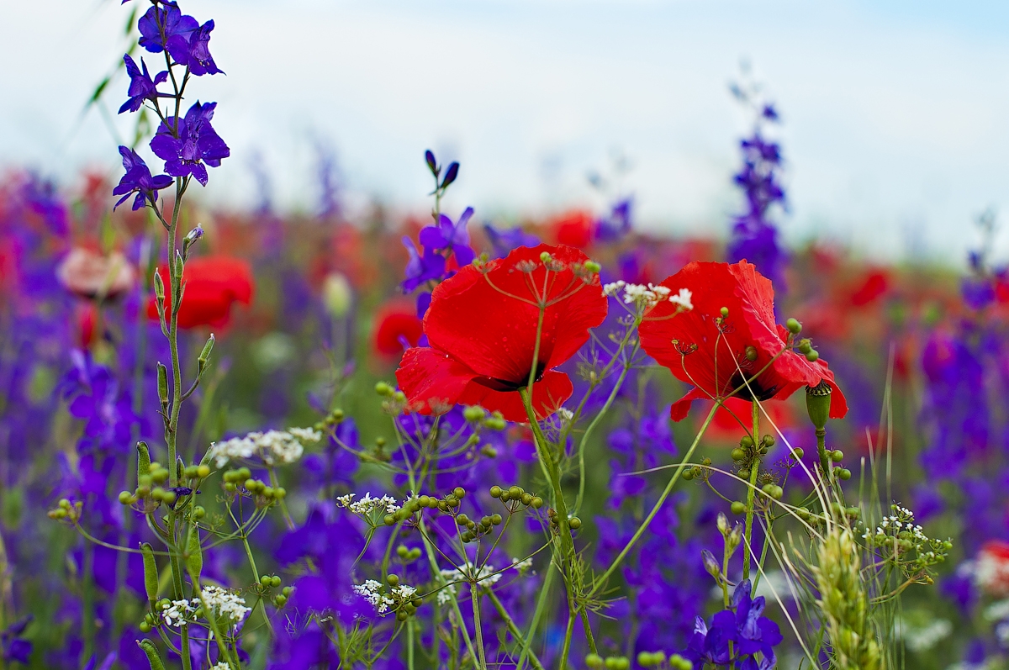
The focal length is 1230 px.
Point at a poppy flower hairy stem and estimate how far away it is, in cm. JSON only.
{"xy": [657, 503], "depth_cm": 32.0}
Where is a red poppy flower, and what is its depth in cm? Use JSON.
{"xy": [504, 333], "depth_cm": 36.3}
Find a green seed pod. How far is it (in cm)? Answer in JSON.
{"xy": [150, 573], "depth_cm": 36.4}
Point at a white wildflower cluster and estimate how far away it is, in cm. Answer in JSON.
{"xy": [266, 446], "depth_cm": 36.3}
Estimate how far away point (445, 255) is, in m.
0.457
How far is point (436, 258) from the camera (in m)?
0.441
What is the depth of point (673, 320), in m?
0.370
